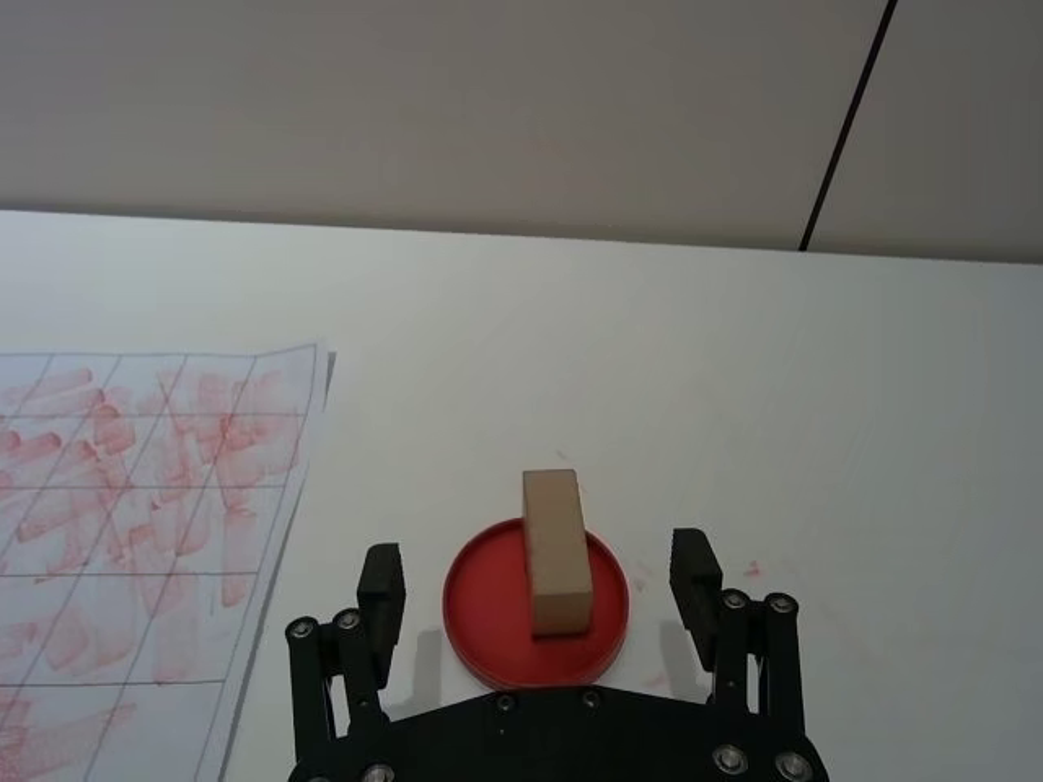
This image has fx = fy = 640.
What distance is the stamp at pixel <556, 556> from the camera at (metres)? about 0.209 metres
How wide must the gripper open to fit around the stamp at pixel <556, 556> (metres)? about 0.020 metres
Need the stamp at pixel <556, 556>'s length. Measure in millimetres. about 56 millimetres
